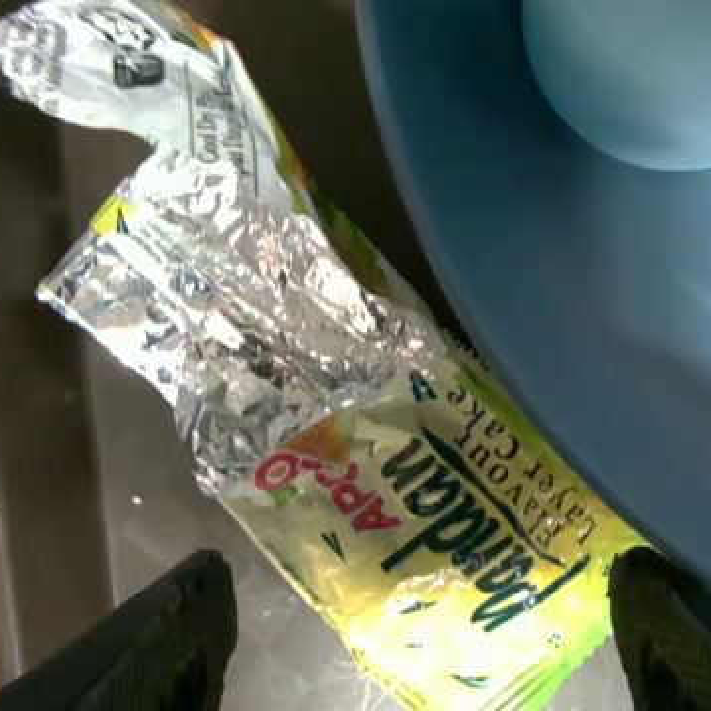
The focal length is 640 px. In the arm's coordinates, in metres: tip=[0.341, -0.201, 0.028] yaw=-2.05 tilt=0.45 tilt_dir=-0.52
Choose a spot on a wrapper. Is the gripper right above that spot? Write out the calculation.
Wrapper: pixel (376, 463)
Where the gripper would land: (410, 544)
Offset right in the picture ≈ -0.006 m
Offset up in the picture ≈ 0.014 m
Picture right, in the arm's axes = (cos(yaw), sin(yaw)) = (cos(-2.05), sin(-2.05)) = (-0.461, -0.887)
Picture up, in the arm's axes = (-sin(yaw), cos(yaw)) = (0.887, -0.461)
Move = offset right * picture right + offset up * picture up = -0.006 * (-0.461, -0.887) + 0.014 * (0.887, -0.461) = (0.015, -0.001) m
Goal = tip + move = (0.341, -0.201) + (0.015, -0.001) = (0.356, -0.202) m
Length of the move = sqrt(0.015^2 + (-0.001)^2) = 0.015 m
Lined up (within 0.02 m)? 0.015 < 0.02, so yes
